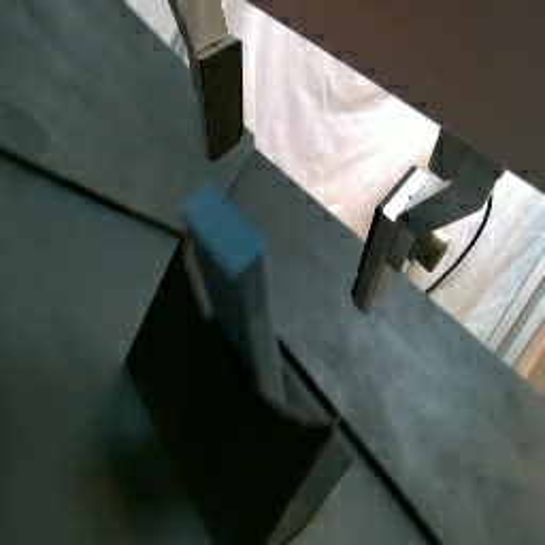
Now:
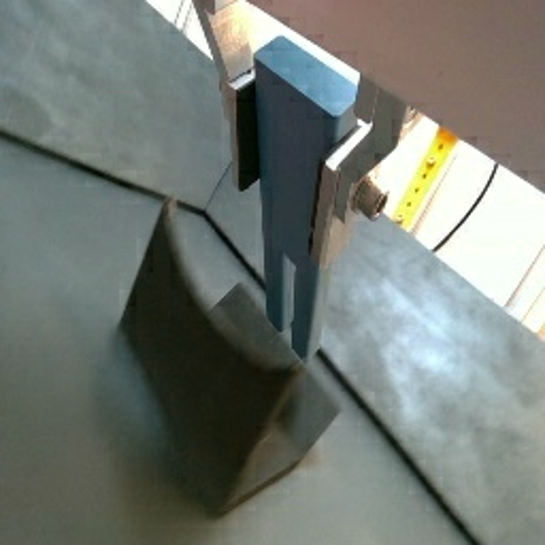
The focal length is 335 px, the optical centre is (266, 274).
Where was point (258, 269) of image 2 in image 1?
hidden
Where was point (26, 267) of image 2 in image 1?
[27, 297]
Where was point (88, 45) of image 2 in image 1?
[92, 68]
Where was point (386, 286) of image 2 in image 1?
[384, 328]
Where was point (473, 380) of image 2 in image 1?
[471, 427]
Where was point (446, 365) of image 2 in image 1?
[444, 411]
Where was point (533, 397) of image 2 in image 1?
[529, 447]
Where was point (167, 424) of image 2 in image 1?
[180, 478]
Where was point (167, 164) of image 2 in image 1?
[165, 192]
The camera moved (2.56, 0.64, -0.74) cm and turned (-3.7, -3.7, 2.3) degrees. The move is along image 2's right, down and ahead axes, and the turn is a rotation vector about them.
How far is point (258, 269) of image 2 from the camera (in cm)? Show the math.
Same point in image 1: hidden, so can't triangulate
Estimated depth ~ 44.9 cm
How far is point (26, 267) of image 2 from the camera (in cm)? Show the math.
Same point in image 1: (27, 297)
Lens distortion: small
Without the rotation = (27, 297) rotated by (3.7, 3.7, -2.3) degrees = (60, 284)
Disparity in x = 60 - 26 = 34 px
Pixels from centre = 60 - 266 = -206 px
Depth = (focal length * move right - pixels from centre * move ahead) / disparity = (335 * 2.56 - (-206) * (-0.74)) / 34 = (857.6 - 152.44) / 34 = 705.16 / 34 = 20.7 cm
